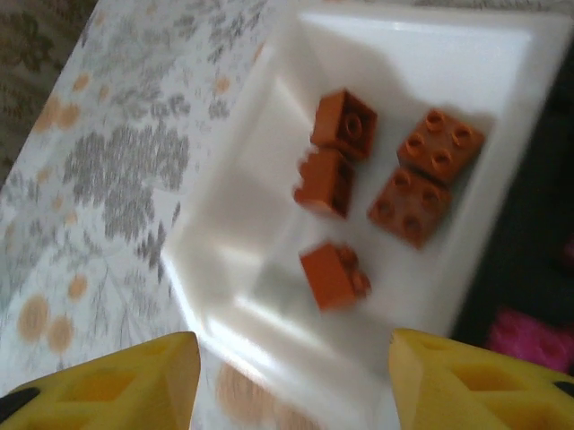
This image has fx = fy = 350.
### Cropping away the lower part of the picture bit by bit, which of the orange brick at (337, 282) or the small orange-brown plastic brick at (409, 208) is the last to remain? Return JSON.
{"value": "the small orange-brown plastic brick"}

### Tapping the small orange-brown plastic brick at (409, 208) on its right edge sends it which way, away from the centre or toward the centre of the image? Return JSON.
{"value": "toward the centre"}

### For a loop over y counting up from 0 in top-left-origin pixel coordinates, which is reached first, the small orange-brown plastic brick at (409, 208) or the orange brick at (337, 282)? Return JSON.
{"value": "the small orange-brown plastic brick"}

